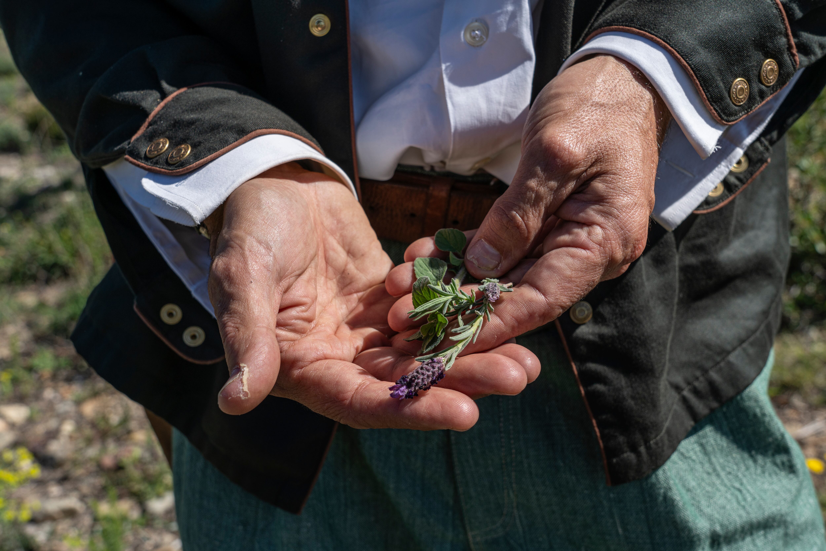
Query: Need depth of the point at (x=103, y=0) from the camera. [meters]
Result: 0.467 m.
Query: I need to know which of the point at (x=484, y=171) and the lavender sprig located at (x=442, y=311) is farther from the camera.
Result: The point at (x=484, y=171).
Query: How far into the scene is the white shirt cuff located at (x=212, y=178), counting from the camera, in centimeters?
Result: 42.0 cm.
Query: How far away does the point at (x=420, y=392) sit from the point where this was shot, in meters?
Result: 0.364 m.
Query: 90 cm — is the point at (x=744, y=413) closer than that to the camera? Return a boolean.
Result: True
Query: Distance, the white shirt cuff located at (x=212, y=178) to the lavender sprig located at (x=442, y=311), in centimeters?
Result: 13.5 cm.
